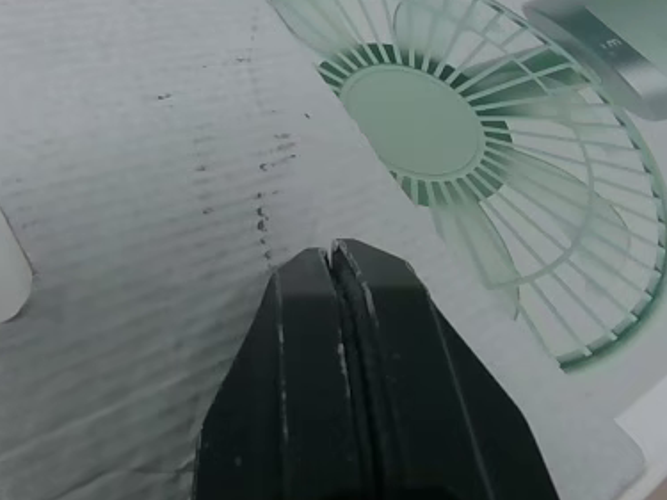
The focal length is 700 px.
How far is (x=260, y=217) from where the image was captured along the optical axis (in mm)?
105

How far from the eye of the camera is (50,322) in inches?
3.47

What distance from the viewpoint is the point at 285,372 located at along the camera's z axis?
2.64 inches

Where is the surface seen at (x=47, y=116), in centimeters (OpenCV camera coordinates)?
(-4.4, -2.0, 10.2)

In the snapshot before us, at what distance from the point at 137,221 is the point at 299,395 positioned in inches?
1.93

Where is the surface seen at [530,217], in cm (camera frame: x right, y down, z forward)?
(3.9, -0.6, 14.0)

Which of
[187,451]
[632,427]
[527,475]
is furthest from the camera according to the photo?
[632,427]

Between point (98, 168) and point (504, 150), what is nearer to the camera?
point (98, 168)

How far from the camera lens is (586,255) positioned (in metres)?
0.14

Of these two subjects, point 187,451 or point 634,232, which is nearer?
point 187,451

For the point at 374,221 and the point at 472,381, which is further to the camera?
the point at 374,221

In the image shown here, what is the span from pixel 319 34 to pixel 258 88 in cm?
3.1

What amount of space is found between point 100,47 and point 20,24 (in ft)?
0.04

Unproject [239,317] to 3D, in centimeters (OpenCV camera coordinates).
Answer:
(-1.4, 1.0, 10.2)

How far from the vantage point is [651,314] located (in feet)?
0.45

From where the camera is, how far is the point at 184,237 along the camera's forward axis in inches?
4.02

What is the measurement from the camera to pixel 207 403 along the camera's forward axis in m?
0.09

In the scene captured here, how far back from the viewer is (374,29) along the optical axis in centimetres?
15.9

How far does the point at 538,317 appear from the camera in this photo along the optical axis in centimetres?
12.7

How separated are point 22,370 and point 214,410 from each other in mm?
30

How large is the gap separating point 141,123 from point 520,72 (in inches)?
3.97

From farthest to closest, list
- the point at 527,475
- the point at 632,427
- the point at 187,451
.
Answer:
the point at 632,427 → the point at 187,451 → the point at 527,475
